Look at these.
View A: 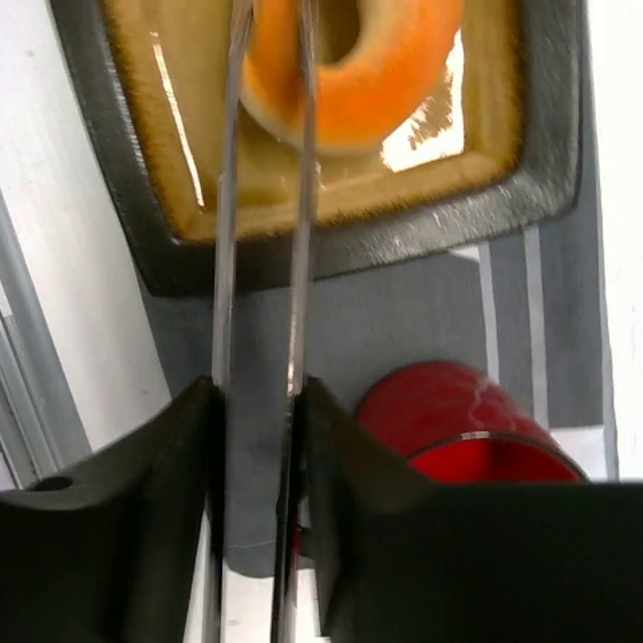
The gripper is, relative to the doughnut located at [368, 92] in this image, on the left.
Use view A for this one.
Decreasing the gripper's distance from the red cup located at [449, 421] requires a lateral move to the right.
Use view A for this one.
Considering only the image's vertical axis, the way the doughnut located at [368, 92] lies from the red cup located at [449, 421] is up.
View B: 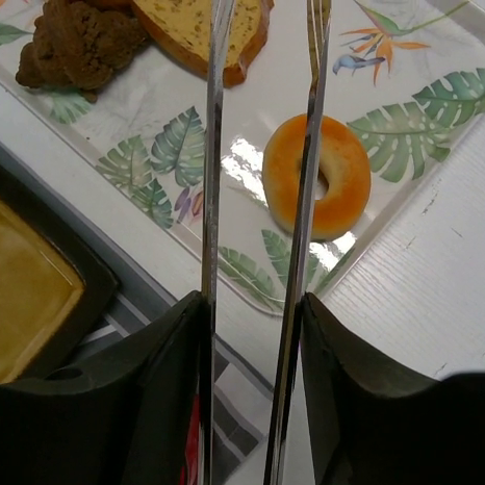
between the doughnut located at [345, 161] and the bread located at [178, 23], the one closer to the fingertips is the doughnut.
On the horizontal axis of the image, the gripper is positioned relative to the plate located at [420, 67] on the left.
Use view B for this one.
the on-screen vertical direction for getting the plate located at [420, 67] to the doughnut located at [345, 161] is down
